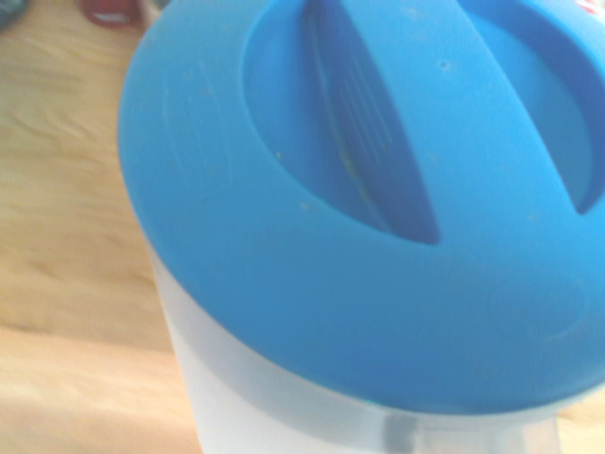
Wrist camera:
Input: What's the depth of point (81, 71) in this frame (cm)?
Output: 61.9
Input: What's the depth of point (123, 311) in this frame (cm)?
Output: 49.9
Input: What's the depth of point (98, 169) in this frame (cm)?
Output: 56.4
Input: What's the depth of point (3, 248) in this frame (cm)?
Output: 51.7
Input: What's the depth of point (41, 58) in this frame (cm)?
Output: 62.4
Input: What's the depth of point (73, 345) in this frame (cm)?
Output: 48.0
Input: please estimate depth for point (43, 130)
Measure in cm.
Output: 58.1
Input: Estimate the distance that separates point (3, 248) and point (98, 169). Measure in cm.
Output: 11.1
